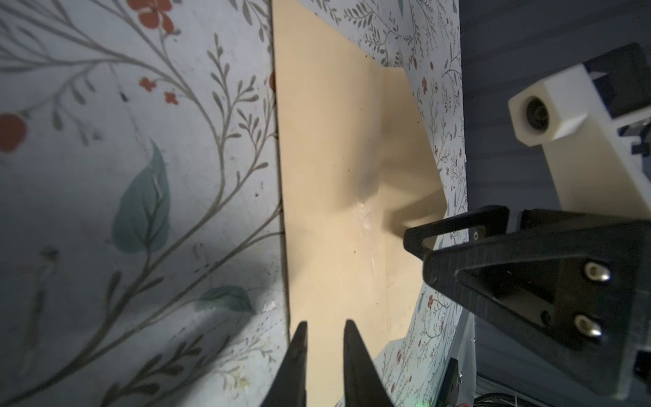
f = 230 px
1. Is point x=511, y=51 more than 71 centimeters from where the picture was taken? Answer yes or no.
no
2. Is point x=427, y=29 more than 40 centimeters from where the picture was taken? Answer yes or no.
no
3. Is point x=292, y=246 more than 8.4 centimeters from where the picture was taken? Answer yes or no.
yes
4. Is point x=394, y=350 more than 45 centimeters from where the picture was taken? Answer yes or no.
no
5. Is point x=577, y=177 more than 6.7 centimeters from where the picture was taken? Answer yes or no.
yes
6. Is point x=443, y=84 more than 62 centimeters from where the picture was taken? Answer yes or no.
no
